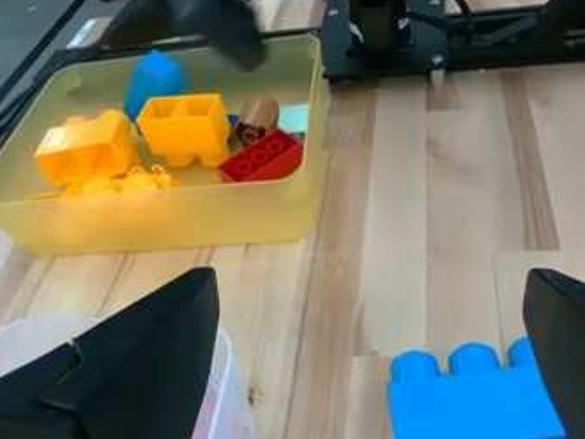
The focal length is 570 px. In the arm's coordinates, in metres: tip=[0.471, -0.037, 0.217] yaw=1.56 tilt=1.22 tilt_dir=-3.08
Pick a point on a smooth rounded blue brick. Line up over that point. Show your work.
Smooth rounded blue brick: at (472, 358)
Spot straight below the gripper: below the image
Offset right in the image: about 0.035 m
Offset up in the image: about 0.106 m
Image right, in the arm's axes = (cos(yaw), sin(yaw)) = (cos(1.56), sin(1.56)) = (0.011, 1.000)
Image up, in the arm's axes = (-sin(yaw), cos(yaw)) = (-1.000, 0.011)
Move = offset right * image right + offset up * image up = 0.035 * (0.011, 1.000) + 0.106 * (-1.000, 0.011) = (-0.106, 0.036) m
Target = tip + move = (0.471, -0.037) + (-0.106, 0.036) = (0.365, -0.001) m
Distance to move = sqrt((-0.106)^2 + 0.036^2) = 0.112 m
Lined up before the move (within 0.02 m)? 0.112 >= 0.02, so no
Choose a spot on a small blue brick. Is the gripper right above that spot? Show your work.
Small blue brick: at (476, 422)
Spot straight below the gripper: below the image
Offset right in the image: about 0.029 m
Offset up in the image: about 0.070 m
Image right, in the arm's axes = (cos(yaw), sin(yaw)) = (cos(1.56), sin(1.56)) = (0.011, 1.000)
Image up, in the arm's axes = (-sin(yaw), cos(yaw)) = (-1.000, 0.011)
Move = offset right * image right + offset up * image up = 0.029 * (0.011, 1.000) + 0.070 * (-1.000, 0.011) = (-0.070, 0.030) m
Target = tip + move = (0.471, -0.037) + (-0.070, 0.030) = (0.401, -0.007) m
Distance to move = sqrt((-0.070)^2 + 0.030^2) = 0.076 m
Lined up (within 0.02 m)? 0.076 >= 0.02, so no
